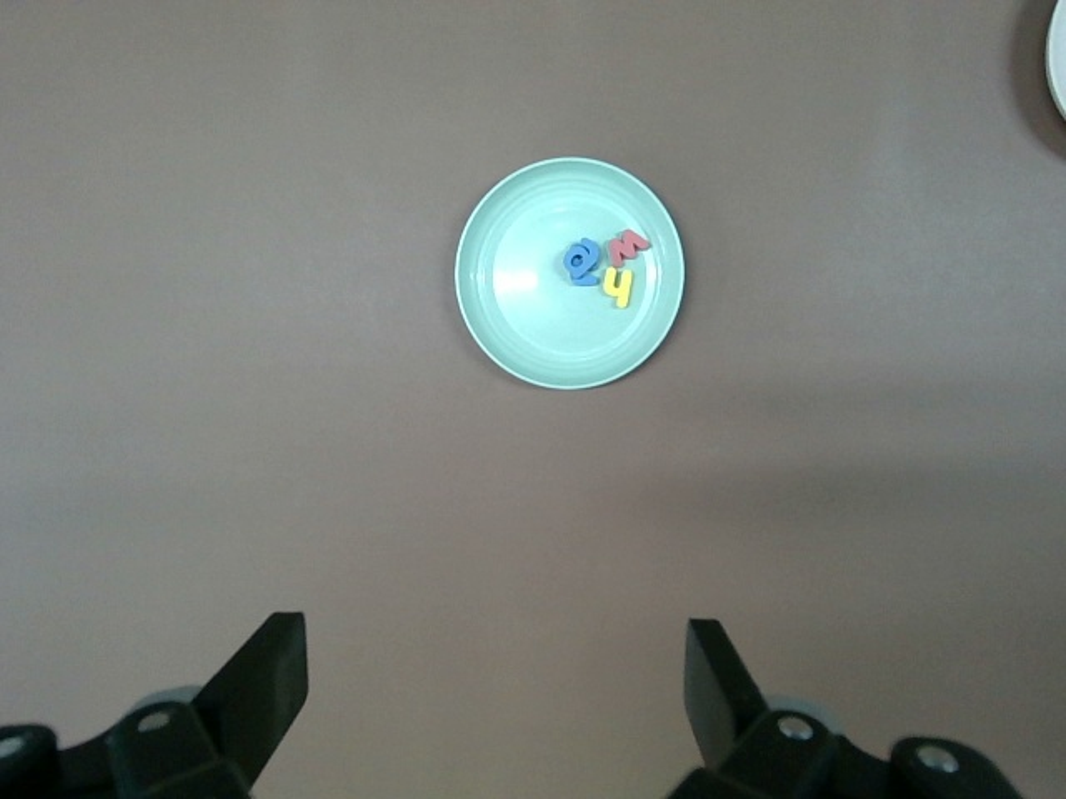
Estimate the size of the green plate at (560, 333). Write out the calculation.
Actual size ≈ 19.9 cm
Edges: (570, 158), (570, 388)
Apparent size = 388 - 158 = 230 px
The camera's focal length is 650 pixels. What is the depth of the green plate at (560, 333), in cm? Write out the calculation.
Depth = focal length × actual size / apparent size = 650 × 19.9 / 230 = 56.2 cm
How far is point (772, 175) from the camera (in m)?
0.56
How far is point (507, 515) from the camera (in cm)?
61.8
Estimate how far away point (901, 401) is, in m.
0.58
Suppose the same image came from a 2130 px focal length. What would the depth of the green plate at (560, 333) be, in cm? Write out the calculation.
Depth = focal length × actual size / apparent size = 2130 × 19.9 / 230 = 184.3 cm
